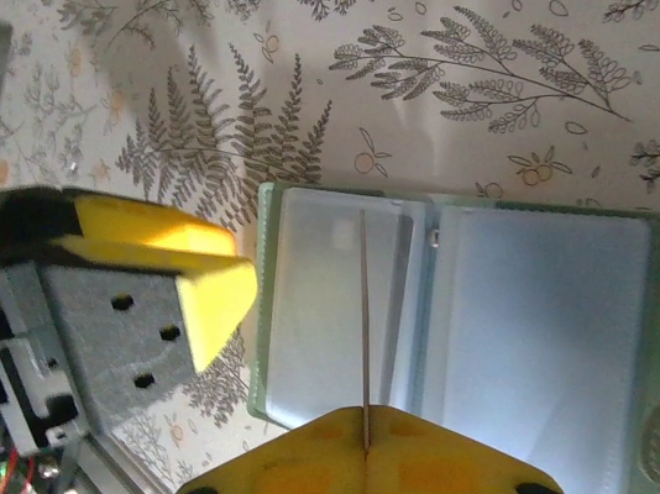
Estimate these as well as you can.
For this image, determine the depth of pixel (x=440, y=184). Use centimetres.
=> 16.6
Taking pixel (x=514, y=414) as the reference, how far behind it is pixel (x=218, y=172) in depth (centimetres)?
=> 8.4
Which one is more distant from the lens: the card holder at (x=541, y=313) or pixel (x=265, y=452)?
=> card holder at (x=541, y=313)
